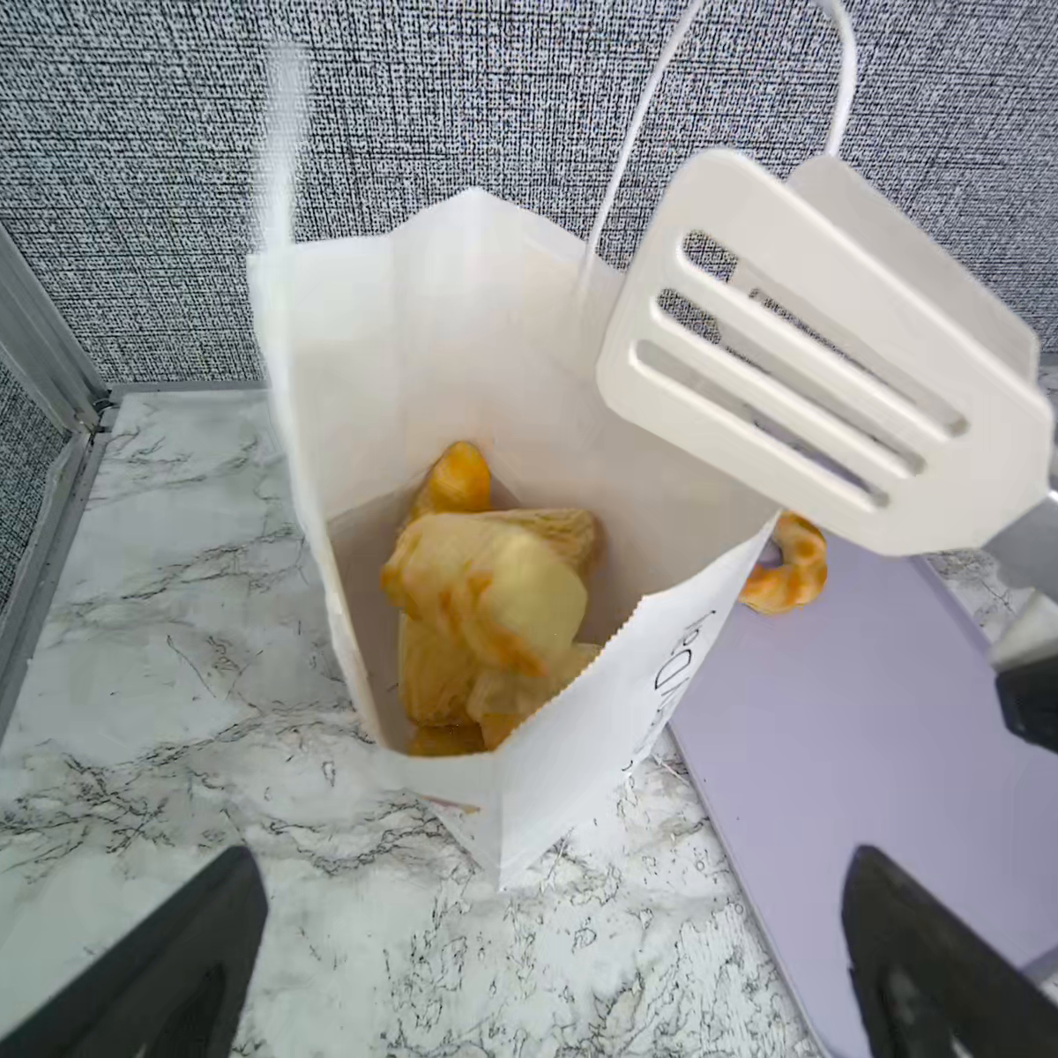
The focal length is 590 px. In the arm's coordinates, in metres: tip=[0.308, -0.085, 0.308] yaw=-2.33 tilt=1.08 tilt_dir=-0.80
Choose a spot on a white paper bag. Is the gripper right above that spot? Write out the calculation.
White paper bag: pixel (429, 336)
Where the gripper would land: (499, 958)
Gap right in the image ~ -0.050 m
Gap up in the image ~ 0.240 m
Image right, in the arm's axes = (cos(yaw), sin(yaw)) = (cos(-2.33), sin(-2.33)) = (-0.688, -0.725)
Image up, in the arm's axes = (-sin(yaw), cos(yaw)) = (0.725, -0.688)
Move = gap right * image right + gap up * image up = -0.050 * (-0.688, -0.725) + 0.240 * (0.725, -0.688) = (0.208, -0.129) m
New position = tip + move = (0.308, -0.085) + (0.208, -0.129) = (0.516, -0.214) m
Distance to move = sqrt(0.208**2 + (-0.129)**2) = 0.245 m
Lined up (within 0.02 m)? 0.245 >= 0.02, so no
